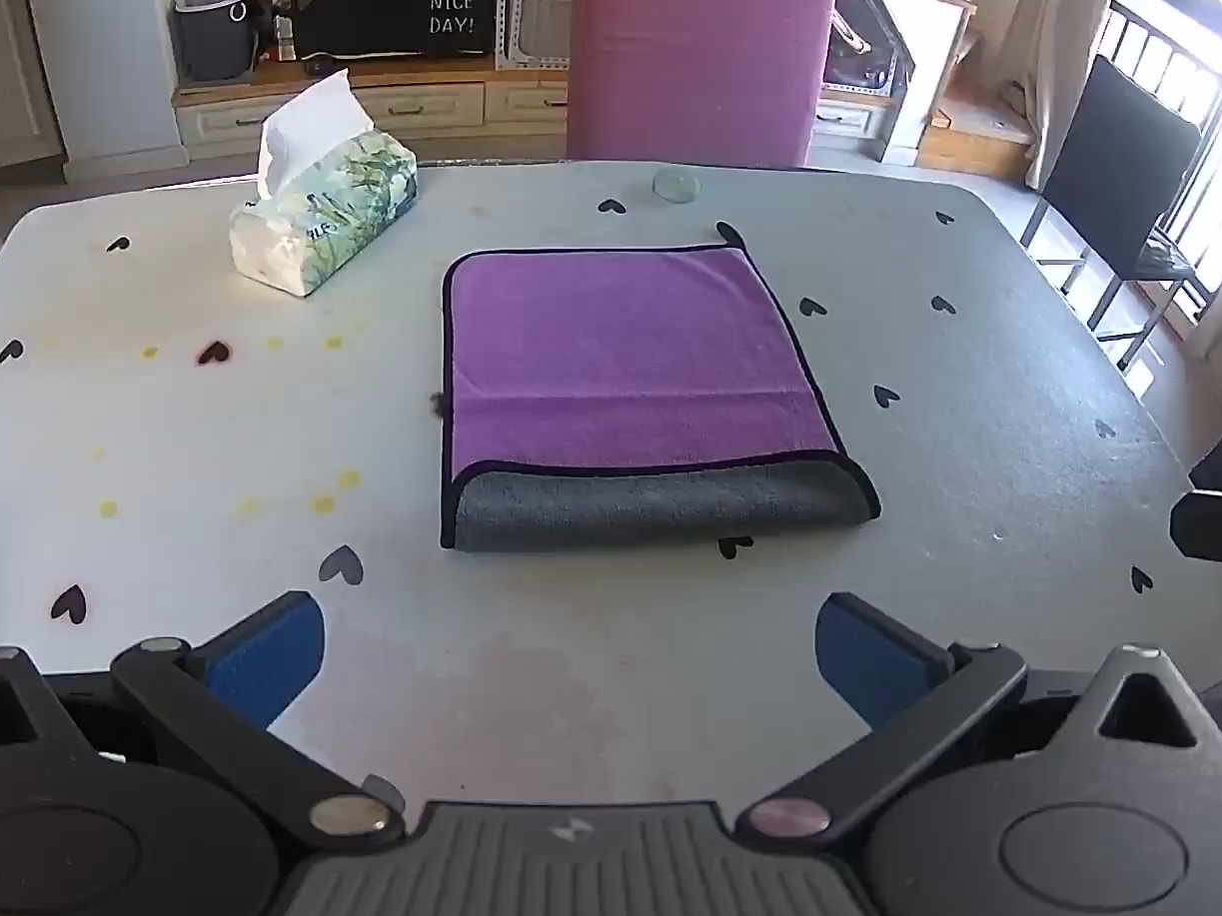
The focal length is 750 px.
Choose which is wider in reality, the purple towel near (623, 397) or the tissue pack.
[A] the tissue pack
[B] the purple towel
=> B
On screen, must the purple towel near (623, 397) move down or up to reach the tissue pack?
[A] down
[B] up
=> B
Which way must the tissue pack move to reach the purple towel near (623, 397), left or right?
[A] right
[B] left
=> A
